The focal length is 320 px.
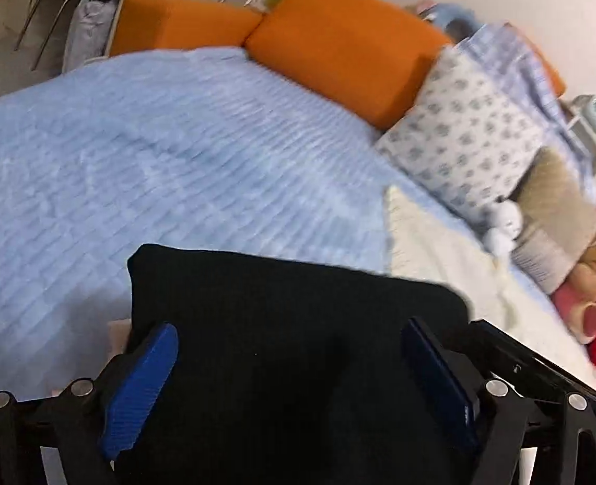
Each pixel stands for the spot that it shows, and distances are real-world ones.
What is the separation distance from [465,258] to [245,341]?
63.4 centimetres

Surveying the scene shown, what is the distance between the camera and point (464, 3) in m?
0.872

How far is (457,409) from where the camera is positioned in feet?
0.228

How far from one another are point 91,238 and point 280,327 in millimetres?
217

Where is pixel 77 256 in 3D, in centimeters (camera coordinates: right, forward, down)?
(-19.5, 23.8, 1.3)

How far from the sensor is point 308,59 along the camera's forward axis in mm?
820

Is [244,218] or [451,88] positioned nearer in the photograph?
[244,218]

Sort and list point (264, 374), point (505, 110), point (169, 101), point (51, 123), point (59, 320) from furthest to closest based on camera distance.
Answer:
point (505, 110) → point (169, 101) → point (51, 123) → point (59, 320) → point (264, 374)

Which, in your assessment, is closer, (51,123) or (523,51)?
(51,123)

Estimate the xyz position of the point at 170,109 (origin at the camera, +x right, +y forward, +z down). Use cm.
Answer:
(-19.8, 44.5, -20.8)

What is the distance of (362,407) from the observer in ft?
0.447

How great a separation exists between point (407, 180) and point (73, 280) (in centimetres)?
76.7

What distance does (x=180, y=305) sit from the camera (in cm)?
13.9

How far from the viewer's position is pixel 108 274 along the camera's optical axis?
246 millimetres

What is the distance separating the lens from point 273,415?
0.122 meters

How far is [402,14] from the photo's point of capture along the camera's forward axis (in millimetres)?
786

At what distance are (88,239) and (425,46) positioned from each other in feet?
3.193

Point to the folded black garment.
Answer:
[283, 321]
